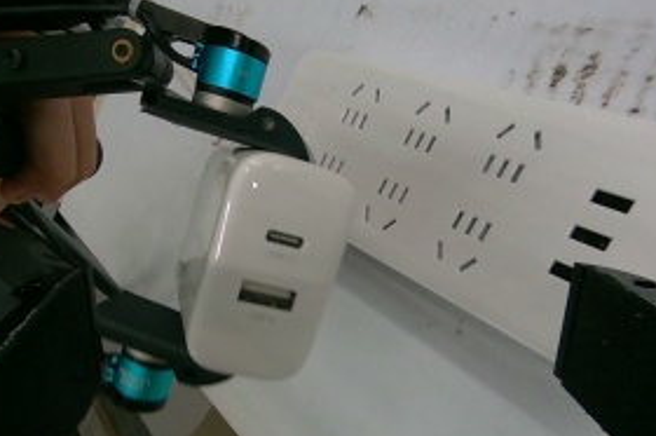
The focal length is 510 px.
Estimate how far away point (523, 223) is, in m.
0.189
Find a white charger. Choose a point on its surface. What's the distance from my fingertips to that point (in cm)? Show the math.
Where the fingertips would meet: at (313, 284), depth ≈ 11.2 cm
White charger: at (272, 216), depth ≈ 8.2 cm
Forward = object depth - fingertip depth = 8.2 - 11.2 = -3.0 cm
Right of the fingertips ≈ -0.9 cm
Down from the fingertips ≈ -1.3 cm
Straight-line distance = sqrt(forward^2 + right^2 + down^2) = sqrt((-3.0)^2 + (-0.9)^2 + (-1.3)^2) = 3.4 cm
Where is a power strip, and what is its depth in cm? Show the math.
Location: (514, 184)
Opposite edges: (482, 316), (529, 96)
Size in pixels = sqrt((529 - 482)^2 + (316 - 96)^2) = 225 px
Physical size ≈ 8.8 cm
Distance from the camera = focal length * physical size / size in pixels = 510 * 8.8 / 225 = 19.9 cm
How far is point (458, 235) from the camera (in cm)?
20.5
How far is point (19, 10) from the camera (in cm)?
9.5
